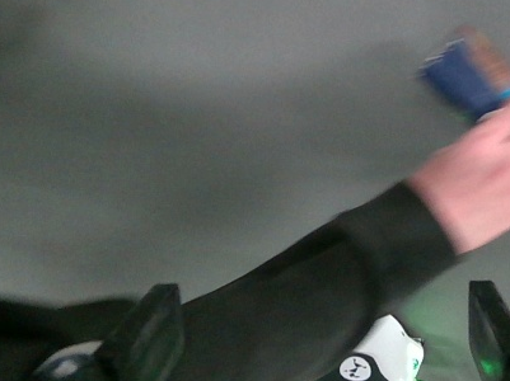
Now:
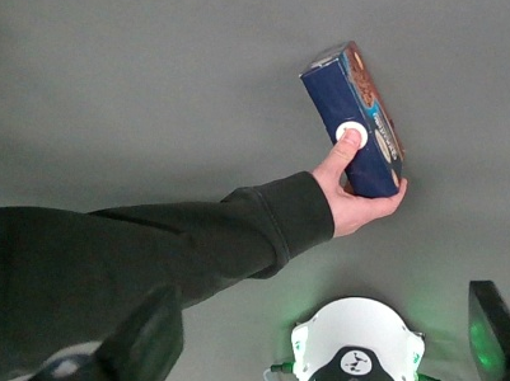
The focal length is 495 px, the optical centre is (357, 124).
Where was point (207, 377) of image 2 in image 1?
hidden
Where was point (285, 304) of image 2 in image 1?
hidden
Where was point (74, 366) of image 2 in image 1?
on the gripper
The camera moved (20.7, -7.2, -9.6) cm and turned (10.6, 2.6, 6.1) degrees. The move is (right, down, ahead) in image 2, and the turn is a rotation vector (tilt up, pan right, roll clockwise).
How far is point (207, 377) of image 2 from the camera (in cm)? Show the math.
Same point in image 1: hidden, so can't triangulate
Depth by eye ≈ 72.5 cm
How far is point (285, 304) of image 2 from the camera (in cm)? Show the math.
Same point in image 1: hidden, so can't triangulate
Depth by eye ≈ 68.3 cm
